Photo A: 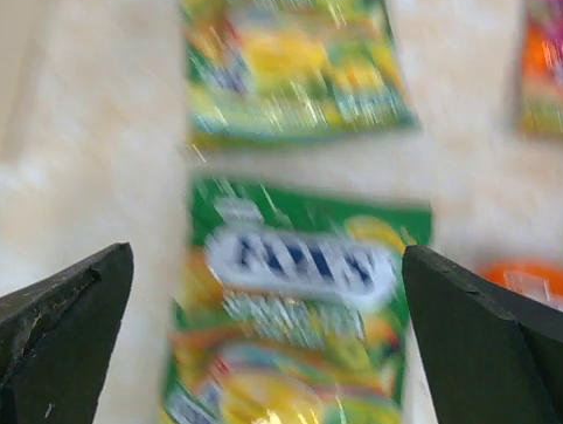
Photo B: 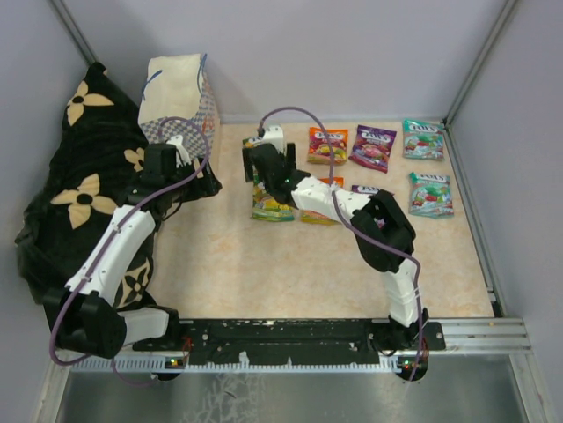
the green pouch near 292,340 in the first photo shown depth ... 23 cm.
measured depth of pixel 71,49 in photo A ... 30 cm.
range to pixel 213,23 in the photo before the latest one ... 27 cm.
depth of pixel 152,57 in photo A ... 30 cm.
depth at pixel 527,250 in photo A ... 26 cm.
